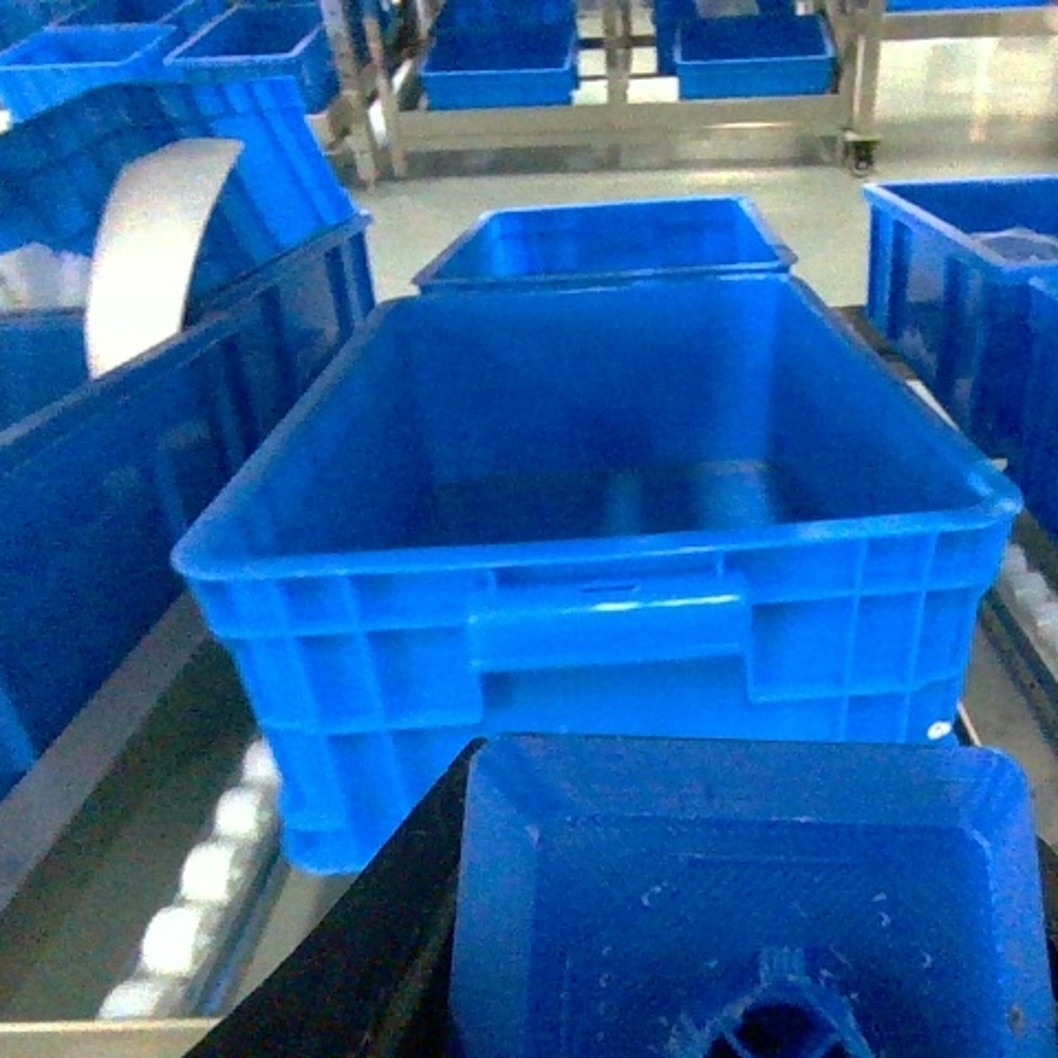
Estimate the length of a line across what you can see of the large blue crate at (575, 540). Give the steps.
Physical span ~ 31.4 cm
Edge pixels: (211, 622), (974, 451)
Span in the image = sqrt((974 - 211)**2 + (622 - 451)**2) = 782 px
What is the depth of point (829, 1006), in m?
0.058
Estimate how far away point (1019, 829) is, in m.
0.066
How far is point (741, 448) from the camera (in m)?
0.757
